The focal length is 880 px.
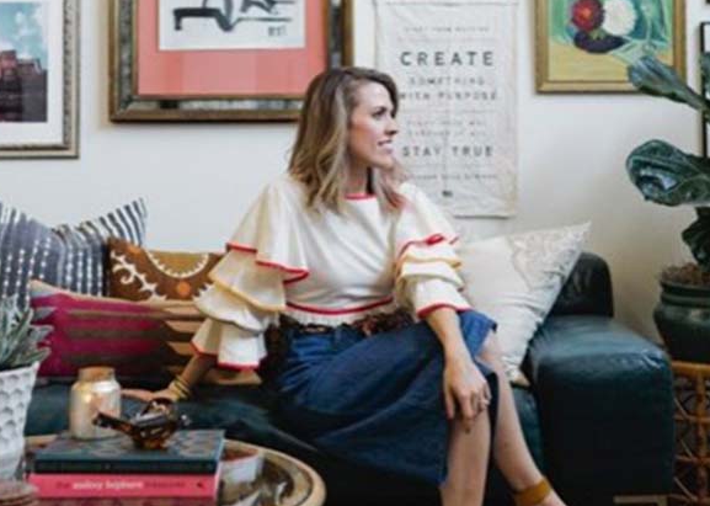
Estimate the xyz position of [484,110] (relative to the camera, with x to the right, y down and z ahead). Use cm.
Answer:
(38, -42, 262)

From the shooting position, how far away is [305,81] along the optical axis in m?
2.62

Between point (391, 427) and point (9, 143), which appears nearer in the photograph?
point (391, 427)

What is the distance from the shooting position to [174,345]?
203cm

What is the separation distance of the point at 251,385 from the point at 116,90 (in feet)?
3.52

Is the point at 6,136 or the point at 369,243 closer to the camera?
the point at 369,243

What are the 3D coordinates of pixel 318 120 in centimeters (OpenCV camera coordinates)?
(-8, -29, 193)

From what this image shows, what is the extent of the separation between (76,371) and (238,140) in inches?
35.9

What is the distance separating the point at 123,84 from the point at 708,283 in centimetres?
171

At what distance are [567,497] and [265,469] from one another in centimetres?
80

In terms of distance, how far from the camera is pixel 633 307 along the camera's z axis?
2.66 metres

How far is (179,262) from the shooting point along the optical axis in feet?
7.41

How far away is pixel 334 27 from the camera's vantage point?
103 inches

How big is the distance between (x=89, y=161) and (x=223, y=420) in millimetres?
1142

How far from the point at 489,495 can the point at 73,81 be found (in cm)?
170

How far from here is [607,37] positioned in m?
2.62

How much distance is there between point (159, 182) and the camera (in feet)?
8.65

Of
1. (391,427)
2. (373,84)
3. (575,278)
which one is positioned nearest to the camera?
(391,427)

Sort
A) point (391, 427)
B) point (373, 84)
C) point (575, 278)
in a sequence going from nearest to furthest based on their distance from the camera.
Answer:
point (391, 427) → point (373, 84) → point (575, 278)

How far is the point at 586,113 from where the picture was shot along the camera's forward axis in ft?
8.67

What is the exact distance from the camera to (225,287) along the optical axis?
185cm

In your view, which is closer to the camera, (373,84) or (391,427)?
(391,427)

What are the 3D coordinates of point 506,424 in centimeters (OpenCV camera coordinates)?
(29, 33, 170)
